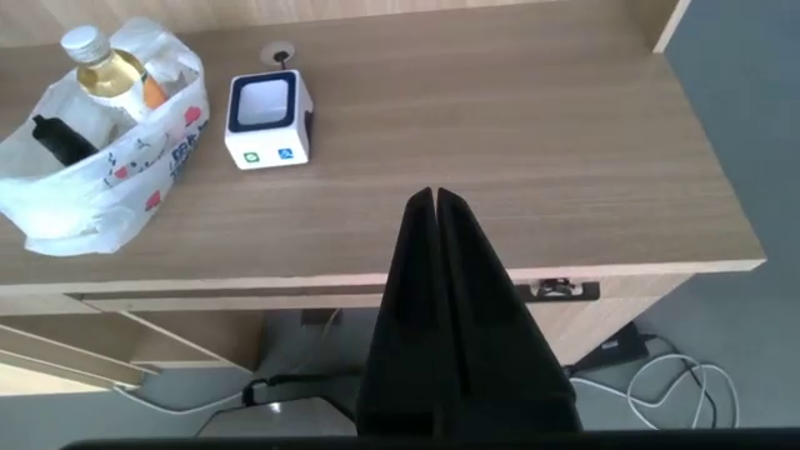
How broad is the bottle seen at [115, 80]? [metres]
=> 0.064 m
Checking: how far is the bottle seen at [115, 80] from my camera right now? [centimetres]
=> 44.9 cm
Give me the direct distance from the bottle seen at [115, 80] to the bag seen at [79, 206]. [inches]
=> 5.7 in
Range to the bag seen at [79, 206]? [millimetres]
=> 437 mm
